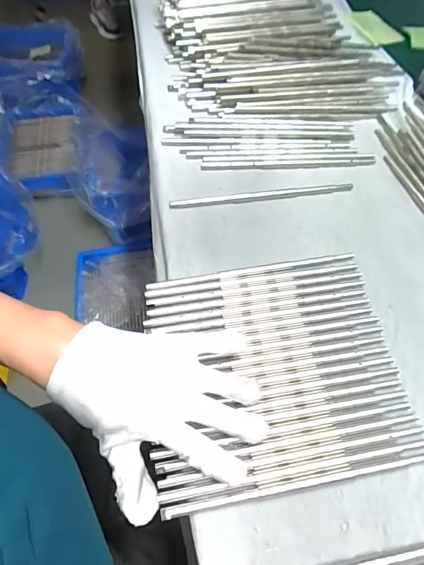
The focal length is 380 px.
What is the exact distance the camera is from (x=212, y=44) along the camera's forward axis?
21.02 inches

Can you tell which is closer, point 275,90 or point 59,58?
point 275,90

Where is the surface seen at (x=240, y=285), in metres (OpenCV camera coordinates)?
(0.028, 0.003, 0.374)

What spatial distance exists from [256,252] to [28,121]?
4.687 feet

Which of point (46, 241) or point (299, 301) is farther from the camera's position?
point (46, 241)

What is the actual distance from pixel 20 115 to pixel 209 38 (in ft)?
3.92

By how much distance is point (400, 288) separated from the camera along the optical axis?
37.7cm

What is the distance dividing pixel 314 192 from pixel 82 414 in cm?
33.6

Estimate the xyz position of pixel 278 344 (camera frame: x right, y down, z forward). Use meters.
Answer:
(0.060, 0.056, 0.343)

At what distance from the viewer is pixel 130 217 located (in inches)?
44.15

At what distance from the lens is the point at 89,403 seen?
0.27 meters

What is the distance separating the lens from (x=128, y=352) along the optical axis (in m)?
0.29

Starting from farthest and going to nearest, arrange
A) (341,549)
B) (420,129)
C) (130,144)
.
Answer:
(130,144) > (420,129) > (341,549)

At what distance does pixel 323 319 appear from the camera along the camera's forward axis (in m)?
0.36

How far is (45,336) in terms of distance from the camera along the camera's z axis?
0.885 ft

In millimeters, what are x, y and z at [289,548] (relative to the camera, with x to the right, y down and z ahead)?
(55, 188, 268)

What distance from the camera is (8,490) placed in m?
0.19

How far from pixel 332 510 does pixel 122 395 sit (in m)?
0.18

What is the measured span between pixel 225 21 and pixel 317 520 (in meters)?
0.60

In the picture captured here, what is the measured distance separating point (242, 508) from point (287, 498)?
35 mm

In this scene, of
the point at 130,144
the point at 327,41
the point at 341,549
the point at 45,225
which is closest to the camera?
the point at 341,549

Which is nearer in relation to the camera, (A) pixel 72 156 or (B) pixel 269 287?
(B) pixel 269 287

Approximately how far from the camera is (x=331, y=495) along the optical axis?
0.28 meters
